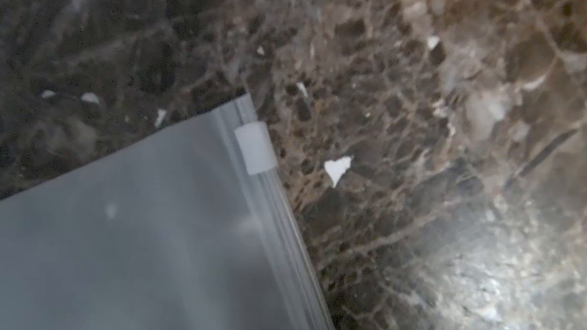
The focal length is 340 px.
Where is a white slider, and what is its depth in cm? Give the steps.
Position in the image: (255, 149)
Edges: (248, 123), (264, 172)
Span in pixels = √((264 − 248)² + (172 − 123)²) = 52 px
Real span ≈ 1.3 cm
Depth = focal length × real span ÷ span in pixels = 340 × 1.3 ÷ 52 = 8.5 cm
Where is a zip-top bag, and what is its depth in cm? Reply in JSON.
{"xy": [70, 324], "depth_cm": 10.2}
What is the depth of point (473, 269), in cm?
9.3
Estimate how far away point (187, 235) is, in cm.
9.7
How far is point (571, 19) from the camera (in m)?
0.084
